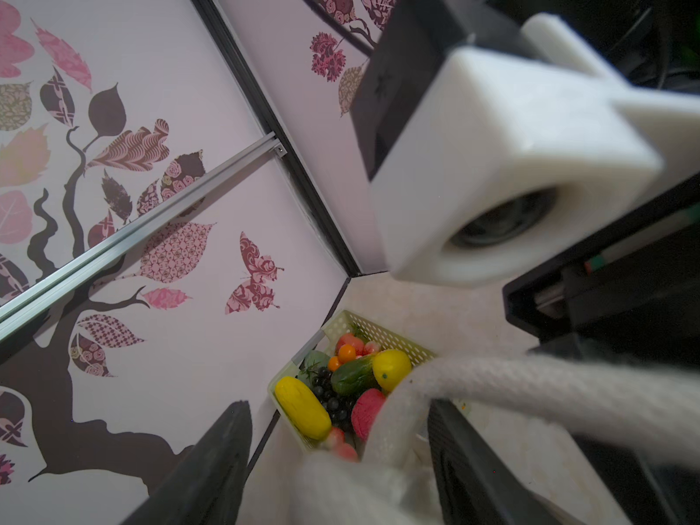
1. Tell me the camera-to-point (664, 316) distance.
That's 7.7cm.
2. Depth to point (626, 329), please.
8.3cm, roughly.
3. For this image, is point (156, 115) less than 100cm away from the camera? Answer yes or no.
Yes.
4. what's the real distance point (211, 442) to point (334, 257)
approx 82.1cm
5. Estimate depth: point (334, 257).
Estimated at 89.6cm.
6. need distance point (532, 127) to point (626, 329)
That's roughly 7.7cm.
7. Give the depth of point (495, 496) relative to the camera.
Maybe 5.8cm.
